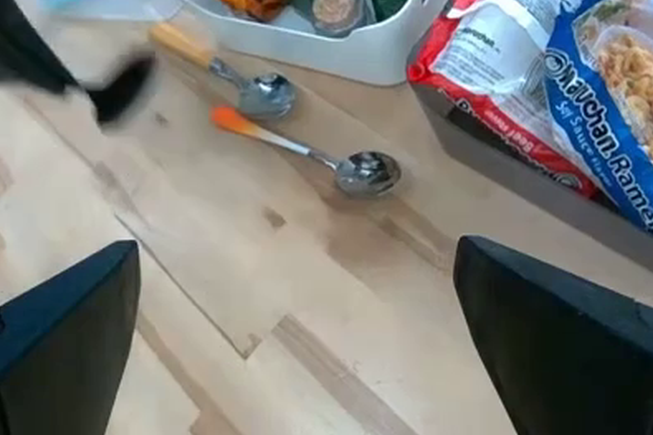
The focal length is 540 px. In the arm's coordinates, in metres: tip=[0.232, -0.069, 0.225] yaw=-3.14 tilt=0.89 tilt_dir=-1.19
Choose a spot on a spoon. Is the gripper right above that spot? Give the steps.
Spoon: at (369, 171)
Going straight down, the gripper lands at: (454, 375)
Gap right in the picture: about -0.032 m
Gap up in the picture: about 0.123 m
Picture right, in the arm's axes = (cos(yaw), sin(yaw)) = (cos(-3.14), sin(-3.14)) = (-1.000, -0.002)
Picture up, in the arm's axes = (-sin(yaw), cos(yaw)) = (0.002, -1.000)
Move = gap right * picture right + gap up * picture up = -0.032 * (-1.000, -0.002) + 0.123 * (0.002, -1.000) = (0.032, -0.123) m
New position = tip + move = (0.232, -0.069) + (0.032, -0.123) = (0.264, -0.192) m
Distance to move = sqrt(0.032^2 + (-0.123)^2) = 0.127 m
Lined up (within 0.02 m)? 0.127 >= 0.02, so no
